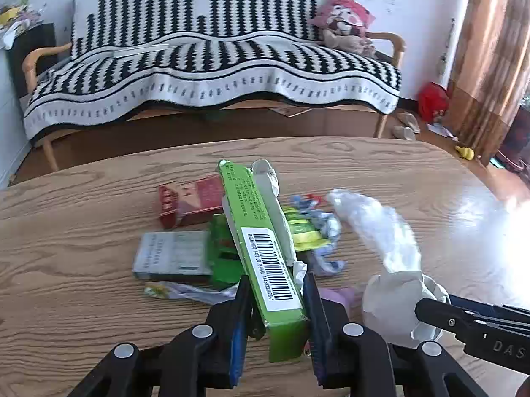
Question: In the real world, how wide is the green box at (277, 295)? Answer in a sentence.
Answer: From the image, the width of the green box at (277, 295) is estimated at 1.7 centimeters.

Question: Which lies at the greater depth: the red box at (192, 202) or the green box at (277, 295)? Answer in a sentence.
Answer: Looking at the red box at (192, 202) and the green box at (277, 295), the one further back is the red box.

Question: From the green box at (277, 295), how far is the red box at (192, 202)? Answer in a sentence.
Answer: The direct distance between the green box at (277, 295) and the red box at (192, 202) works out to 21.7 centimeters.

